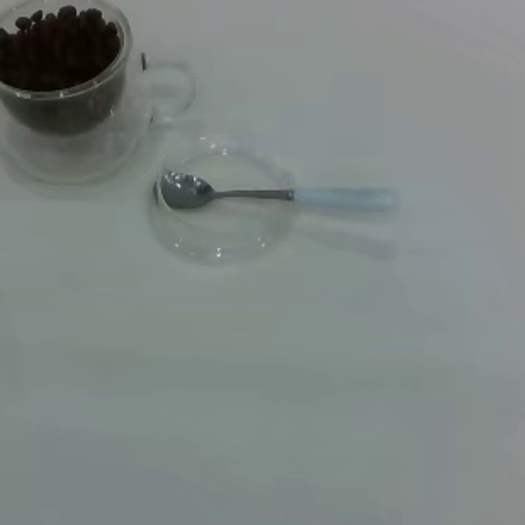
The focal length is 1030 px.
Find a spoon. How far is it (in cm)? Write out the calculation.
Position in the image: (186, 192)
Edges: (159, 189), (395, 208)
Apparent size = sqrt((395 - 159)^2 + (208 - 189)^2) = 237 px
Physical size: about 13.6 cm
Distance from the camera = focal length * physical size / apparent size = 1030 * 13.6 / 237 = 59.1 cm
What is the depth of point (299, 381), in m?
0.539
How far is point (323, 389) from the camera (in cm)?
53.5
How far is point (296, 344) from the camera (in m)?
0.551
